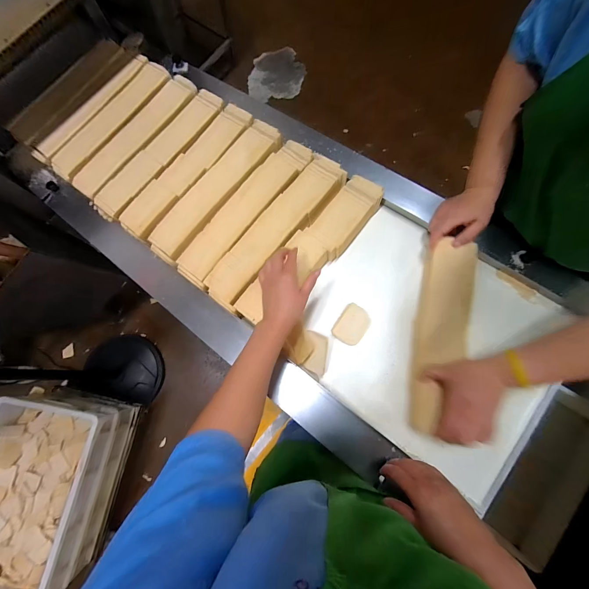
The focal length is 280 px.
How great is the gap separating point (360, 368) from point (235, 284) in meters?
0.30

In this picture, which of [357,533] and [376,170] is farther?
[376,170]

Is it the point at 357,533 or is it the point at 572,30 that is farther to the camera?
the point at 572,30

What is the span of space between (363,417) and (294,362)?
6.44 inches

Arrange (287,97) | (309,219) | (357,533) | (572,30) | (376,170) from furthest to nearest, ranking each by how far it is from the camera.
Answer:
(287,97) → (376,170) → (309,219) → (572,30) → (357,533)

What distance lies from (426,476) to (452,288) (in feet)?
1.01

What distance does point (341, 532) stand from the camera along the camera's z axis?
9.45 inches

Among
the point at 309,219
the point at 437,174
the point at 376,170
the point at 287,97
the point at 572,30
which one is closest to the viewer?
the point at 572,30

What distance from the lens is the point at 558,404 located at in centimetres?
126.8

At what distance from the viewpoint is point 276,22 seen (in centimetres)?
168.7

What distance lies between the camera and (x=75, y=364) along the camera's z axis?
143.1cm

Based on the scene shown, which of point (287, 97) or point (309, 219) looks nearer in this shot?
point (309, 219)

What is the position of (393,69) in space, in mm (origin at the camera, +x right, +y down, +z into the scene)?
(595, -1349, 1693)

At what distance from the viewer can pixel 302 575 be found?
188mm

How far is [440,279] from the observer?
524mm

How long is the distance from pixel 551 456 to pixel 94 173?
1.97 meters

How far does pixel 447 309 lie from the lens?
0.50 meters

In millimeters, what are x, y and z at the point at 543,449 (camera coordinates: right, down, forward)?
(1112, 690, 1262)

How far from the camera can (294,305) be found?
44.7 cm

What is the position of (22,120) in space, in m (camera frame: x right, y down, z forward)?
(-0.713, -0.455, 0.742)

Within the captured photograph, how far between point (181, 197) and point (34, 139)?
45.4 cm

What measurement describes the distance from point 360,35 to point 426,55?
41.1 cm

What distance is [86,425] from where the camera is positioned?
1.07 metres
